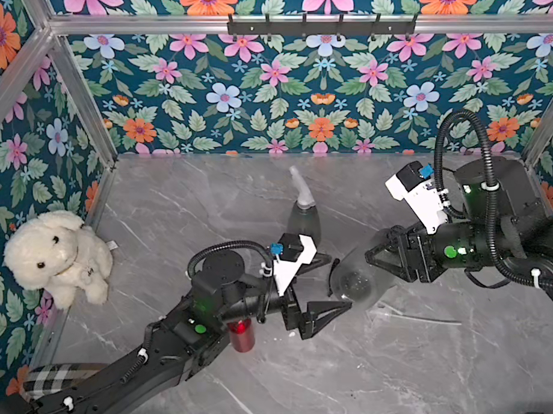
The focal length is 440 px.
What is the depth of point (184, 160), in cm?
124.0
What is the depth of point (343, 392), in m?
0.839
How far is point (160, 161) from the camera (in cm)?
122.6
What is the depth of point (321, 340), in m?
0.906
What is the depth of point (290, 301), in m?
0.627
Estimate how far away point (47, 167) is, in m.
0.989
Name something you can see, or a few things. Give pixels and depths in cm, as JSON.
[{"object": "aluminium frame", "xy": [53, 32], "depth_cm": 94.9}, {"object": "white plush teddy bear", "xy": [56, 253], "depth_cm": 83.5}, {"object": "black hook rail", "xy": [268, 28], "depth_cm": 93.8}]
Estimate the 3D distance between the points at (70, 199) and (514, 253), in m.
1.015
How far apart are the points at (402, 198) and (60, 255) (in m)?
0.652
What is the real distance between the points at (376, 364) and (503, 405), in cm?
24.4
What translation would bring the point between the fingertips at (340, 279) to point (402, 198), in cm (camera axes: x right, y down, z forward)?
7.0, -12.9, -12.2
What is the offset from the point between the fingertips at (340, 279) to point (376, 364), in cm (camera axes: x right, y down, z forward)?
8.8, 20.1, 17.0
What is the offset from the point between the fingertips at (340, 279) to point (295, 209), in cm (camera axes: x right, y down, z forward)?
-7.3, -10.4, 25.1
